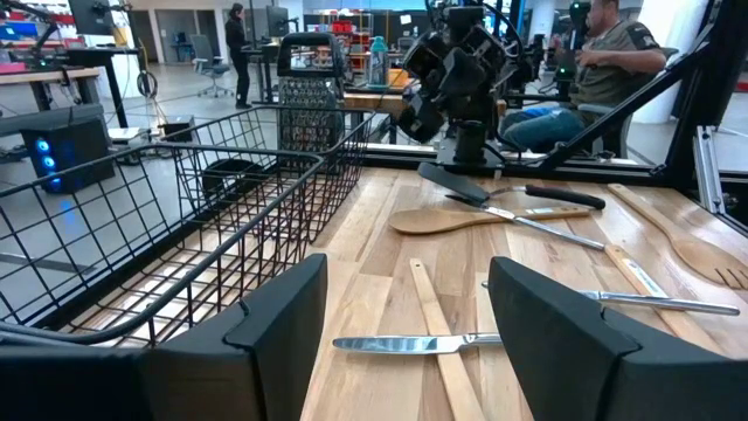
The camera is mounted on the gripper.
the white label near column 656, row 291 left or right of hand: right
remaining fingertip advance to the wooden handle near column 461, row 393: 11.4 centimeters
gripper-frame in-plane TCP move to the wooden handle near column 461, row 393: right 5.0 centimeters and down 15.8 centimeters
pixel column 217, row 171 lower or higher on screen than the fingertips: higher
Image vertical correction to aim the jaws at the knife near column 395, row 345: down
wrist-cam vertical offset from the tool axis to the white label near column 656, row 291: down 14.9 centimeters
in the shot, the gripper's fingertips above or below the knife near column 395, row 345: above
